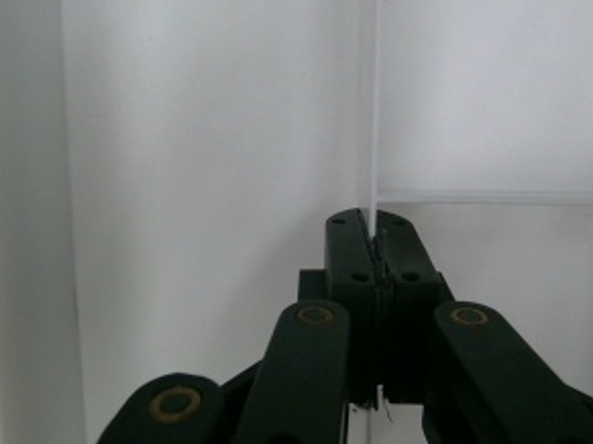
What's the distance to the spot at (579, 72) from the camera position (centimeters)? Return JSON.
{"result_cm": 16.6}
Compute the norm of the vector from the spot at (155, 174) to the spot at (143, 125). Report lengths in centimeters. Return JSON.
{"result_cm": 2.0}
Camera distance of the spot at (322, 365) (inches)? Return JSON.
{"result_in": 2.5}
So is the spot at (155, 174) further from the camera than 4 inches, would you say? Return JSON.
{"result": true}
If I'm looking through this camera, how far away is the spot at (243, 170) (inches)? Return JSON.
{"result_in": 7.1}
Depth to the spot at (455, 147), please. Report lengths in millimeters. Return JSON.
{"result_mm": 171}
